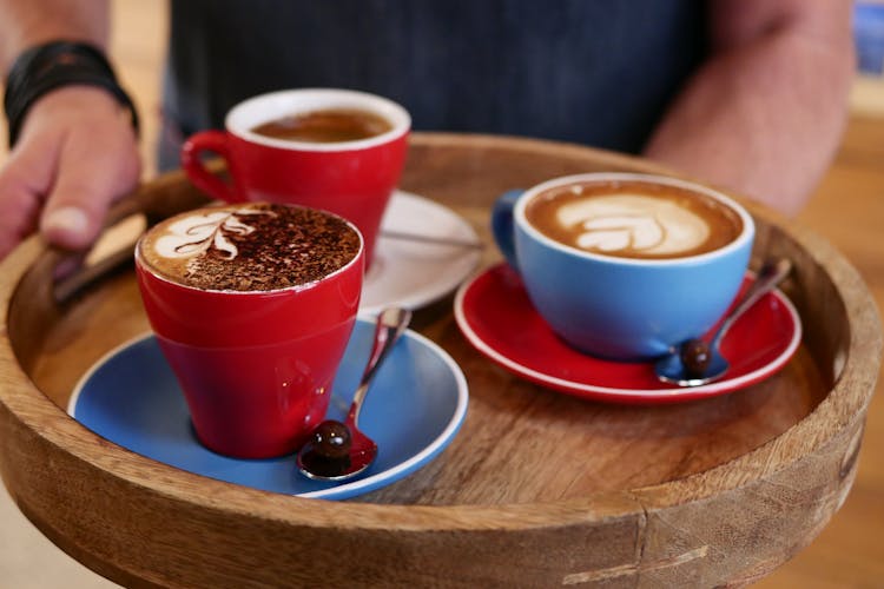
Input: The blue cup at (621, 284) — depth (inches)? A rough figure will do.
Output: 23 in.
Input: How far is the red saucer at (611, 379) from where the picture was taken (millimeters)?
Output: 604 mm.
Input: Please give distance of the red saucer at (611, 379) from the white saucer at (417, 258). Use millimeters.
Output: 134 mm.
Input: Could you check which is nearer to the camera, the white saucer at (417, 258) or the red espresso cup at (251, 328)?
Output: The red espresso cup.
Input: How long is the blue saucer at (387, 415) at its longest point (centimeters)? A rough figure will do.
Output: 15 cm.
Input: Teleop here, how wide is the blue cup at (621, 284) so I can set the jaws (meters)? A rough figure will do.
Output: 0.09 m.
